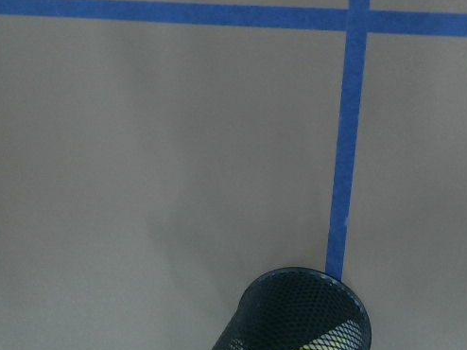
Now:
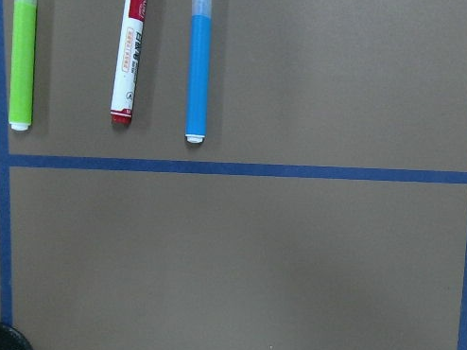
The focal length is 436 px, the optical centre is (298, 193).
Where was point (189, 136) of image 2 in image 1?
out of view
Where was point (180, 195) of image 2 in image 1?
out of view
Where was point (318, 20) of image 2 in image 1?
out of view
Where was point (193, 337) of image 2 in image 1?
out of view
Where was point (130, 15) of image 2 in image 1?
out of view
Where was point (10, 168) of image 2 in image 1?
[368, 35]
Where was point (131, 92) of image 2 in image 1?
out of view
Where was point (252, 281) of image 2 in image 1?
out of view
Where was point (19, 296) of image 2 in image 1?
[357, 242]
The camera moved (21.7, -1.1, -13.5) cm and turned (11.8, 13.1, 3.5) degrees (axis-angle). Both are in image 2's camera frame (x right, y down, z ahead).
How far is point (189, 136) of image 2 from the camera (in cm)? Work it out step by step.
In image 1: out of view, so can't triangulate
Depth: about 34.7 cm
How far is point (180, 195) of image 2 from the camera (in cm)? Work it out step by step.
In image 1: out of view, so can't triangulate
Depth: about 36.3 cm
